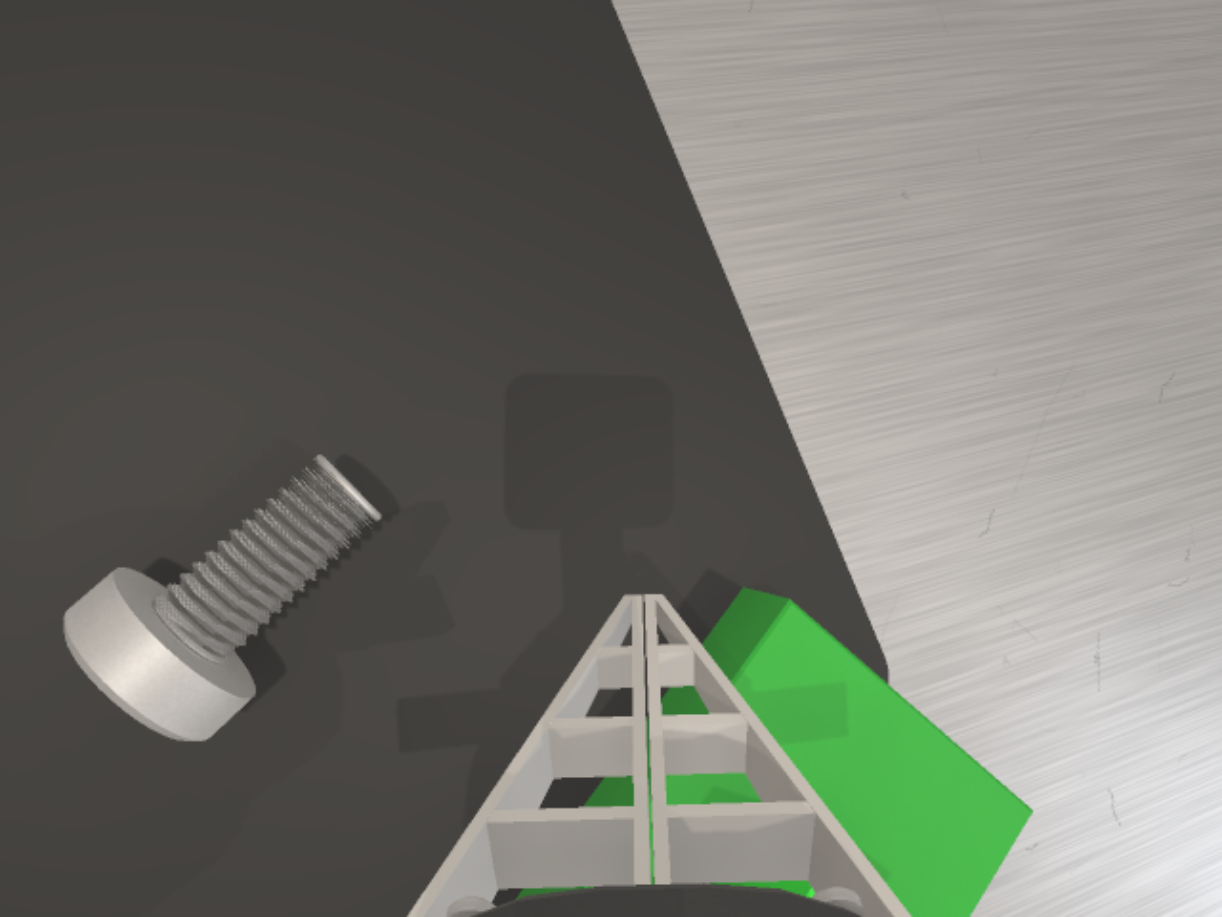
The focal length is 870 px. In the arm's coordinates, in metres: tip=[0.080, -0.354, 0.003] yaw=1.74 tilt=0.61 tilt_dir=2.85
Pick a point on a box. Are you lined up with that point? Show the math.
Box: at (848, 759)
Where the gripper would land if lowered straight down: (559, 569)
Offset right in the image ≈ 0.064 m
Offset up in the image ≈ -0.047 m
Image right, in the arm's axes = (cos(yaw), sin(yaw)) = (cos(1.74), sin(1.74)) = (-0.168, 0.986)
Image up, in the arm's axes = (-sin(yaw), cos(yaw)) = (-0.986, -0.168)
Move = offset right × image right + offset up × image up = 0.064 × (-0.168, 0.986) + (-0.047) × (-0.986, -0.168) = (0.036, 0.071) m
Target = tip + move = (0.080, -0.354) + (0.036, 0.071) = (0.116, -0.283) m
Length of the move = √(0.036² + 0.071²) = 0.080 m
Lined up (within 0.02 m)? 0.080 ≥ 0.02, so no
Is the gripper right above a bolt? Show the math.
Bolt: at (209, 612)
Where the gripper would land if lowered straight down: (559, 569)
Offset right in the image ≈ -0.077 m
Offset up in the image ≈ -0.002 m
Image right, in the arm's axes = (cos(yaw), sin(yaw)) = (cos(1.74), sin(1.74)) = (-0.168, 0.986)
Image up, in the arm's axes = (-sin(yaw), cos(yaw)) = (-0.986, -0.168)
Move = offset right × image right + offset up × image up = -0.077 × (-0.168, 0.986) + (-0.002) × (-0.986, -0.168) = (0.015, -0.076) m
Target = tip + move = (0.080, -0.354) + (0.015, -0.076) = (0.095, -0.430) m
Length of the move = √(0.015² + (-0.076)²) = 0.077 m
Lined up (within 0.02 m)? 0.077 ≥ 0.02, so no
